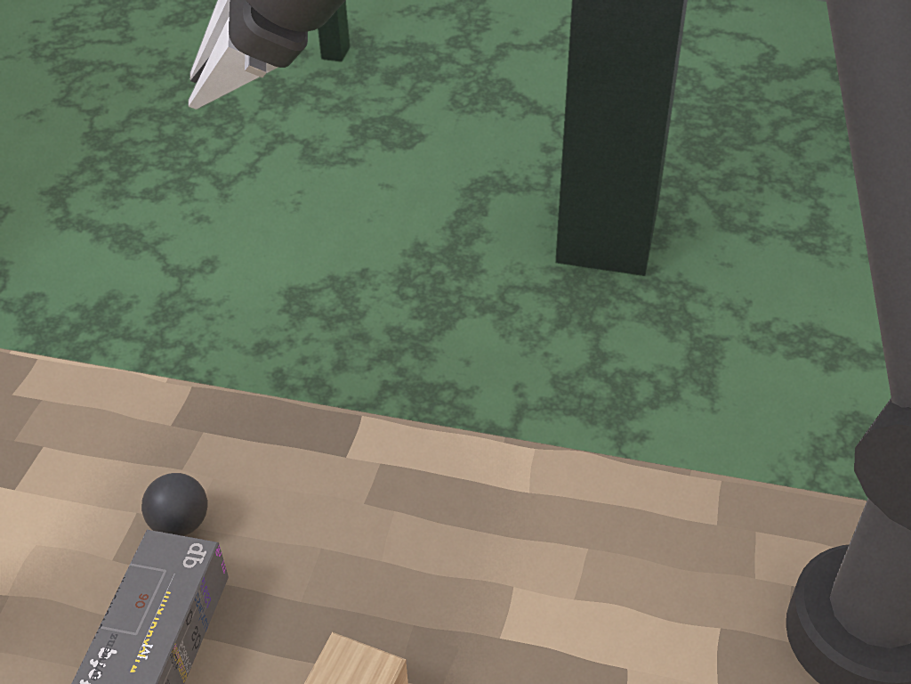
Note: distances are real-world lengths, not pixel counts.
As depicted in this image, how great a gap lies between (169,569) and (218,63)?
1.023ft

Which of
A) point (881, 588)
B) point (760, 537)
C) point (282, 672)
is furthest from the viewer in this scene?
point (760, 537)

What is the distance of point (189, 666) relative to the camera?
0.65m

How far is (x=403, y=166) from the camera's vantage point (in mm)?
2203

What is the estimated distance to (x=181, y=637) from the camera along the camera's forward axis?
0.63 metres

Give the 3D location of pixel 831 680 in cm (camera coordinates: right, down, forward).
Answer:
(20.5, 18.5, 62.2)

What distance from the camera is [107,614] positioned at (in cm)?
63.0

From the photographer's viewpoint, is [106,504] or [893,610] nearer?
[893,610]

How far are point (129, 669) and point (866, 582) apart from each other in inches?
15.33

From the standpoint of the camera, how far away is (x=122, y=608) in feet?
2.08

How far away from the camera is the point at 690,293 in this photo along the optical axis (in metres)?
1.94

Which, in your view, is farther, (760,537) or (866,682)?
(760,537)

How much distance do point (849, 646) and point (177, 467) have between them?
0.43 m

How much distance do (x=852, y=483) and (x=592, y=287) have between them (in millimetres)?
544

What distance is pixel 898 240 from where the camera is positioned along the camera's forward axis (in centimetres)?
45.4

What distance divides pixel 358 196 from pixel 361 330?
0.36 metres

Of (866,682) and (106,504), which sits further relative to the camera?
(106,504)

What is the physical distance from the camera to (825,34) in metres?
2.52

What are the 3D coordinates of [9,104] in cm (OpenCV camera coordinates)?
(-93.0, -49.4, 237.2)

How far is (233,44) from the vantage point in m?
0.69

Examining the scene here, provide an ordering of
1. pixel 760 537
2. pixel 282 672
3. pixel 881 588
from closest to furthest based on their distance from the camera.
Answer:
pixel 881 588 → pixel 282 672 → pixel 760 537

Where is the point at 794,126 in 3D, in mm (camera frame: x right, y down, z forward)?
(678, -429, 2274)

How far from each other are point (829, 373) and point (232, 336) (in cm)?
96.8
